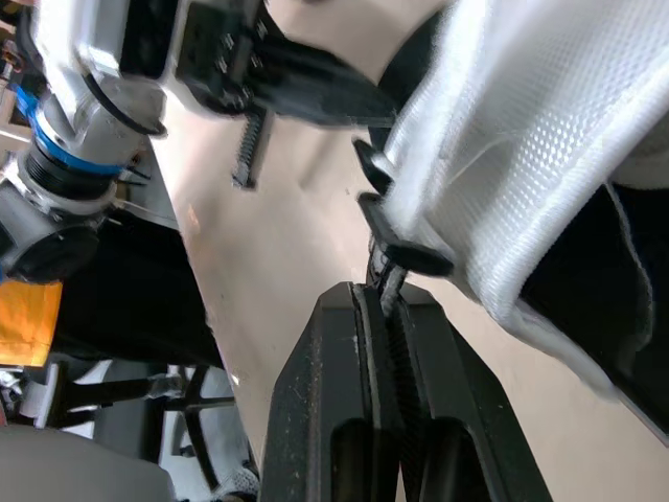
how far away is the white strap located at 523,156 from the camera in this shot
Maybe 0.072 meters.
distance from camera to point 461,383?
It's roughly 0.062 meters from the lens.
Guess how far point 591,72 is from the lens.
That's 0.065 meters.
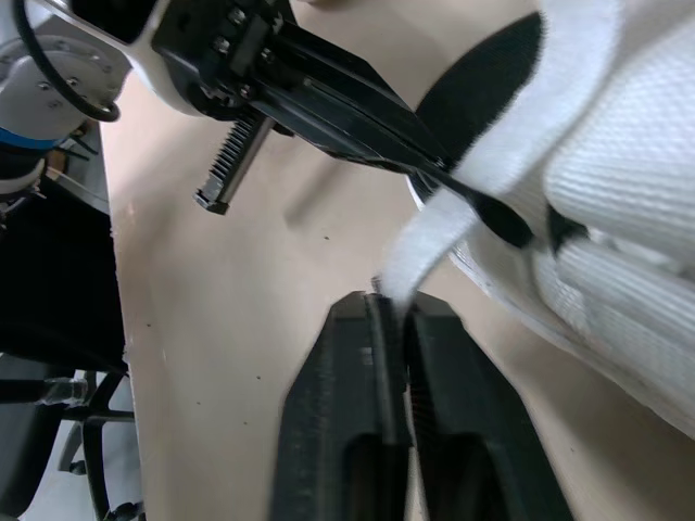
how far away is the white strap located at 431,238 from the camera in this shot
Maybe 0.086 meters.
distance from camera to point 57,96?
It's roughly 0.201 meters from the lens.
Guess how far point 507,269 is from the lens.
That's 0.096 meters.
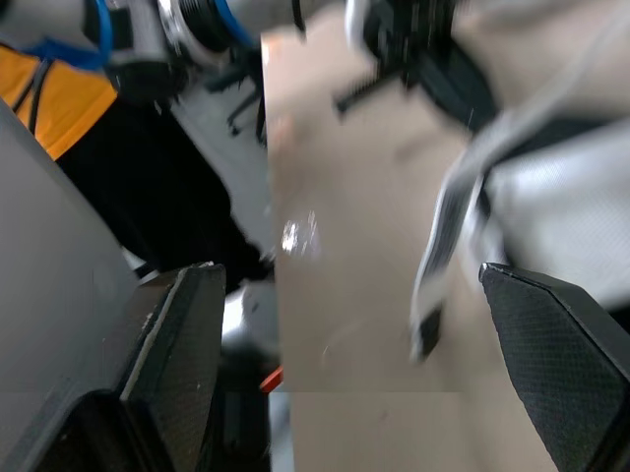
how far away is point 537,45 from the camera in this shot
Maybe 0.249 meters.
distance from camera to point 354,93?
It's roughly 0.269 meters from the lens.
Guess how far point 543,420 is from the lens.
That's 0.076 meters.
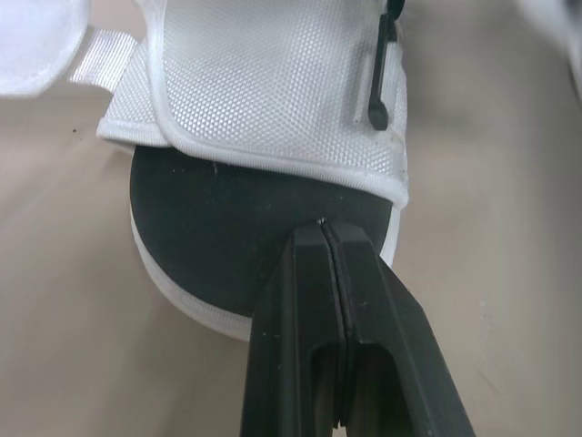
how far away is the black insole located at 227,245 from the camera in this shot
Maybe 0.097 meters.
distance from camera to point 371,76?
It's roughly 0.103 meters from the lens.
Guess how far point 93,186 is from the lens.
That's 0.145 meters.
